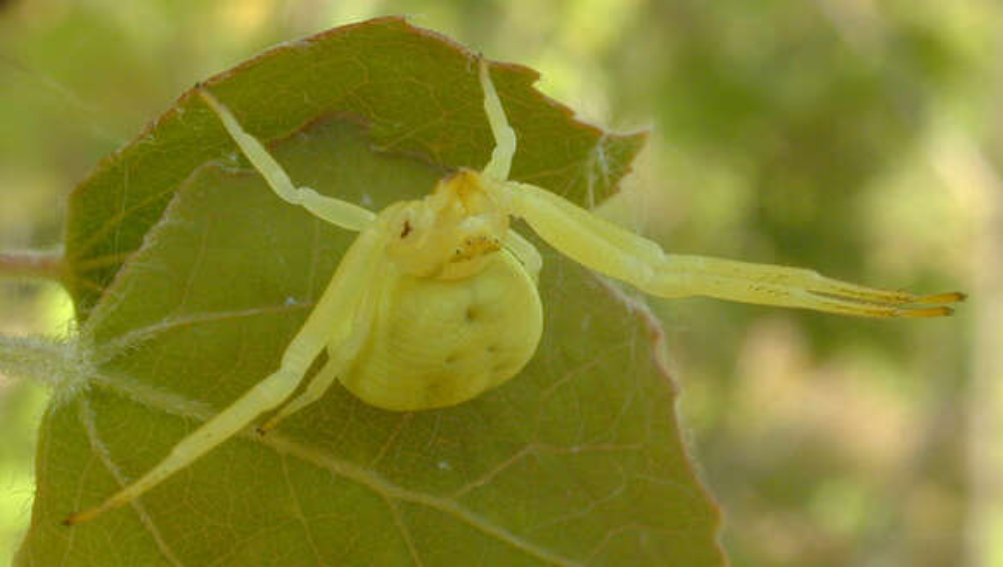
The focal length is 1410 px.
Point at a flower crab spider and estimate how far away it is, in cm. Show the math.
Position in the image: (474, 294)
Endpoints: (66, 522), (958, 294)
Apparent size = √((958 − 66)² + (522 − 294)²) = 921 px
Physical size ≈ 2.7 cm
Depth = focal length × physical size ÷ apparent size = 1410 × 2.7 ÷ 921 = 4.1 cm
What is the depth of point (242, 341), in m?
0.042
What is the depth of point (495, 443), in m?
0.044
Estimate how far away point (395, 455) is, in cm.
4.3
